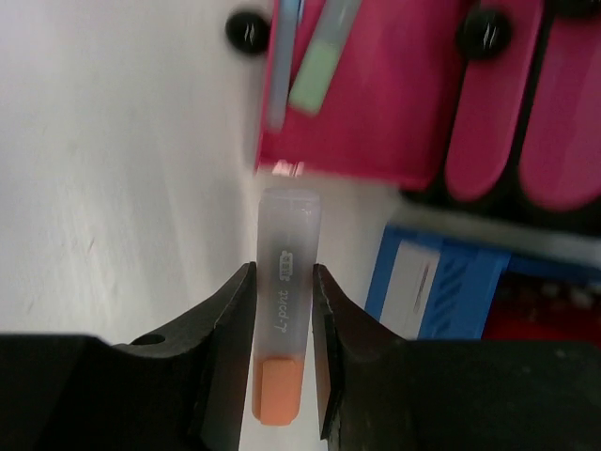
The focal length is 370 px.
Between the orange highlighter seen at (279,381) and the point at (473,233), the distance is 0.244 m.
Measured from the camera, the point at (111,238) is 0.253 m away.
The actual distance between the point at (453,173) and the point at (89,193) is close to 0.238 m.
